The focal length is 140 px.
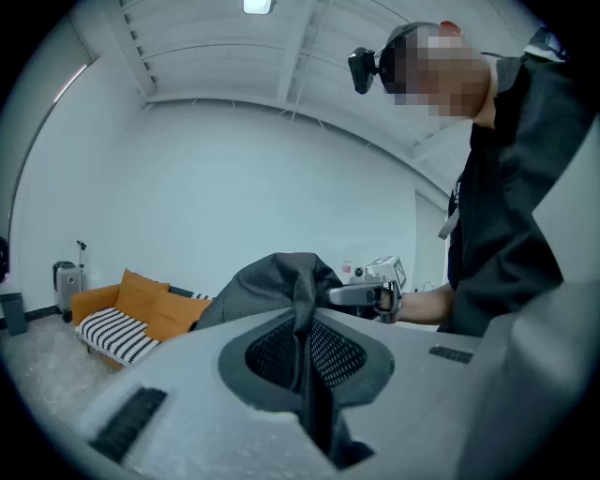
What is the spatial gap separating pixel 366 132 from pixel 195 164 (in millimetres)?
1803

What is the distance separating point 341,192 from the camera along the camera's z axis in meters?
1.358

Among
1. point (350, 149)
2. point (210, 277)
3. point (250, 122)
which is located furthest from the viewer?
point (350, 149)

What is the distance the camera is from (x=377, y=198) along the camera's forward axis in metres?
1.470

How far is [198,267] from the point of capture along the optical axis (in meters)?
1.005

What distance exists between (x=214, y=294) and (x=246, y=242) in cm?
52.6

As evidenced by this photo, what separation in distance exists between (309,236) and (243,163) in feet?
2.972

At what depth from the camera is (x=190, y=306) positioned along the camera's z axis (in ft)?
2.507

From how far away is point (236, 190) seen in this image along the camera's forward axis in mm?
1117

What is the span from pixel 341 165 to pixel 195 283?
179.9 cm

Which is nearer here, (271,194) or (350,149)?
(271,194)

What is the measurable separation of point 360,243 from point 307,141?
3.938 feet

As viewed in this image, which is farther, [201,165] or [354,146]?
[354,146]

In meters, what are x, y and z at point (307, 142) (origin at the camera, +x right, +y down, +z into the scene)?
(0.054, -1.025, 1.306)

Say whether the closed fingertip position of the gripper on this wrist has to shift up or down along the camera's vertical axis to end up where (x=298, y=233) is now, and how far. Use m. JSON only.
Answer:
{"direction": "up", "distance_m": 0.105}

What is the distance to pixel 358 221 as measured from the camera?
4.539 feet

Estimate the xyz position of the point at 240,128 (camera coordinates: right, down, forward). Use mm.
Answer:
(-621, -1127, 1151)

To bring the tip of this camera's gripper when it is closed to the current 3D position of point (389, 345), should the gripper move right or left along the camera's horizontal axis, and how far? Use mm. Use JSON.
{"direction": "right", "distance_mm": 38}

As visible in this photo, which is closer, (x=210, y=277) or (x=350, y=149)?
(x=210, y=277)

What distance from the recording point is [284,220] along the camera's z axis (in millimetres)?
1202

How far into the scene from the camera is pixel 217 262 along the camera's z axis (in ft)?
3.442

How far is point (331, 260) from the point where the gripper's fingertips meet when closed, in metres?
1.212

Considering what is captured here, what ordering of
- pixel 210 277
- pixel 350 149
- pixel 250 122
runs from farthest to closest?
1. pixel 350 149
2. pixel 250 122
3. pixel 210 277

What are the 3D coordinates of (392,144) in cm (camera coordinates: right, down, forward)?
(112.1, -118.1, 138.2)

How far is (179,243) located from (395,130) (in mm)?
2558

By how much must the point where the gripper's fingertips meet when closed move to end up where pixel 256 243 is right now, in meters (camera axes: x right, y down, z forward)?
(-0.383, -0.025, 1.025)

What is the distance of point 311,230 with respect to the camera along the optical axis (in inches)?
49.46
